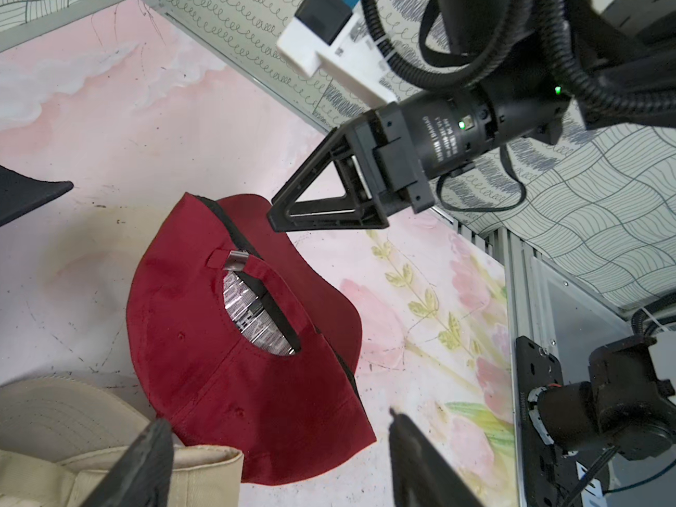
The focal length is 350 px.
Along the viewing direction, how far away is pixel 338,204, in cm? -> 24.8 centimeters
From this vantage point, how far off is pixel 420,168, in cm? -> 21.5 centimeters
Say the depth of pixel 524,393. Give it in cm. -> 49.1 centimeters
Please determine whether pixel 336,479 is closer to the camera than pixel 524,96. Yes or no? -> no
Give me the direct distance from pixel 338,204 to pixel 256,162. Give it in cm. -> 23.5 centimeters
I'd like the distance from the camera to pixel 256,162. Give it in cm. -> 44.1 centimeters
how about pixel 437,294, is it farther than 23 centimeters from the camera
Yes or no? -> yes
